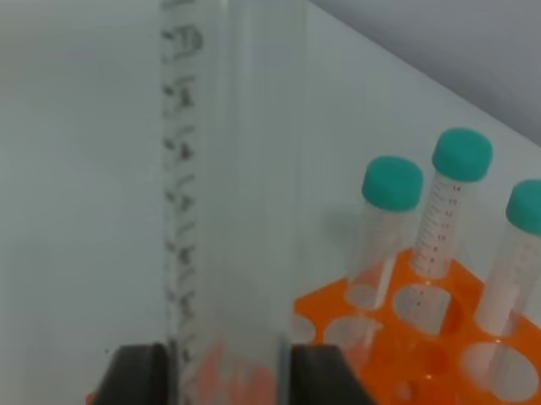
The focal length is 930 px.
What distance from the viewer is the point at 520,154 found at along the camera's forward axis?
1.919 ft

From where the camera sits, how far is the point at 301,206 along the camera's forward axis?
513 millimetres

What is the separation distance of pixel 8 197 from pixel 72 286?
0.07m

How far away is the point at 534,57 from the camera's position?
591 mm

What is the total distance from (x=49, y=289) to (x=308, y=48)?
0.953 ft

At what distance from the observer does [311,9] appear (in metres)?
0.70

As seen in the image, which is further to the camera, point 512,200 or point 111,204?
point 111,204

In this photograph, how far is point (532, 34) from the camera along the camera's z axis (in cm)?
58.6

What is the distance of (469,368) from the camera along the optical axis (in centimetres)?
37.0

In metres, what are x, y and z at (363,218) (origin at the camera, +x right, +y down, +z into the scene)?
(0.035, 0.006, 0.355)

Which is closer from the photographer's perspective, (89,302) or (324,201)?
(89,302)

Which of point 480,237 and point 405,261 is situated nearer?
point 405,261

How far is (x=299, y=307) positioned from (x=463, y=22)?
31.9cm

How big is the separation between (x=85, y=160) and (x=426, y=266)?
21.4cm

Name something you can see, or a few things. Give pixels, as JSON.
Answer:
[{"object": "tube", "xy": [224, 155]}]

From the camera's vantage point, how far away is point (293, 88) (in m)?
0.59

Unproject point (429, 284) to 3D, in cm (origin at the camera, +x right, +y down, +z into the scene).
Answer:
(6.5, 3.4, 39.2)

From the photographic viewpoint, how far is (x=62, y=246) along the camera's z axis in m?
0.46
